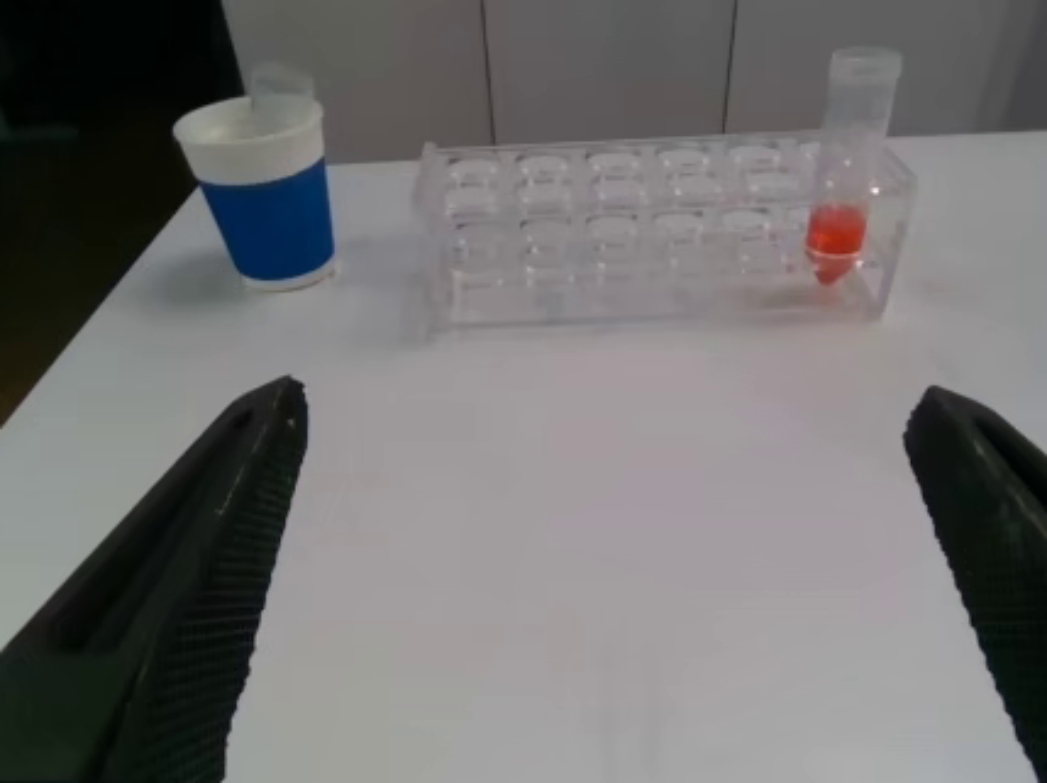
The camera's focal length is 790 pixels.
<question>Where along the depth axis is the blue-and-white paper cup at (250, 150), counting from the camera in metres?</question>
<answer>In this image, the depth of the blue-and-white paper cup at (250, 150) is roughly 0.398 m.</answer>
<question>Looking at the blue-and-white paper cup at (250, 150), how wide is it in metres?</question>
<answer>The real width of the blue-and-white paper cup at (250, 150) is roughly 0.065 m.</answer>
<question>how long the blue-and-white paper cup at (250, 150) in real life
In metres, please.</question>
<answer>The true length of the blue-and-white paper cup at (250, 150), not its pixel size, is 0.108 m.</answer>
